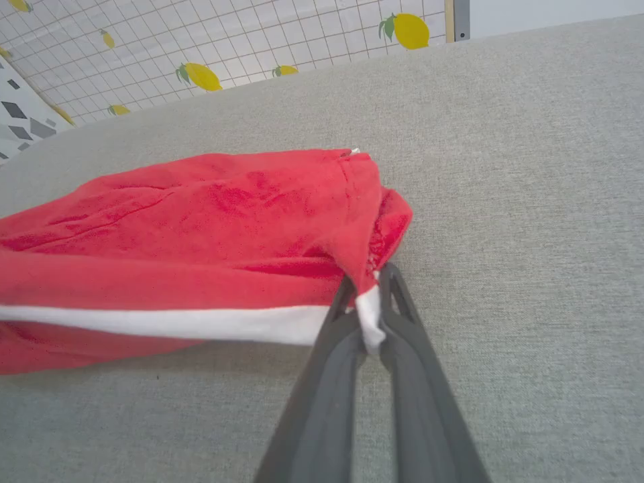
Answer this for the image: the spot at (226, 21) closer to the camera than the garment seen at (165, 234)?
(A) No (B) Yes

A

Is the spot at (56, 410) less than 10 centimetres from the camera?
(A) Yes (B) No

B

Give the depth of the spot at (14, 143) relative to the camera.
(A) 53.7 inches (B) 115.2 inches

A

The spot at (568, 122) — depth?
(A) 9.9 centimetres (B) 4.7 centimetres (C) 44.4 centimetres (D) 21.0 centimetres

D

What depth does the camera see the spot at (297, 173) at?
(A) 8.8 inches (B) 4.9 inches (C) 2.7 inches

A

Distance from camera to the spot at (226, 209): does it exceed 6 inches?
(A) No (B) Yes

B

